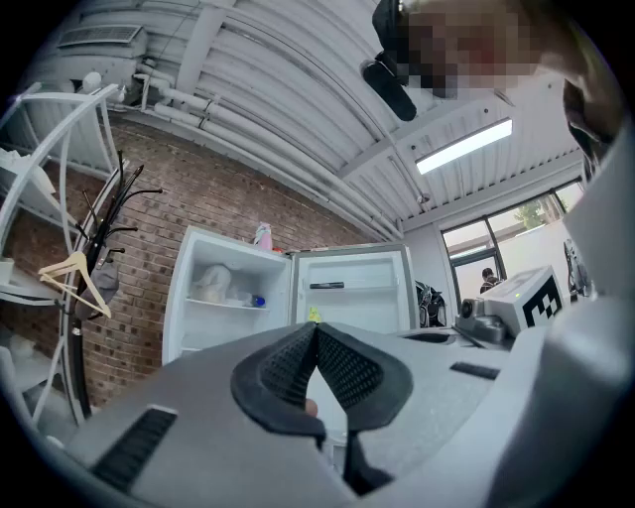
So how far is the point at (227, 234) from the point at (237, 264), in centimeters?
51
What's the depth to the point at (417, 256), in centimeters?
272
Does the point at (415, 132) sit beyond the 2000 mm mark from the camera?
no
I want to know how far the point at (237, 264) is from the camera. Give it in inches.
28
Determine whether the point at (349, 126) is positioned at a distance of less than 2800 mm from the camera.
yes
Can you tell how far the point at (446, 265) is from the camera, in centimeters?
230
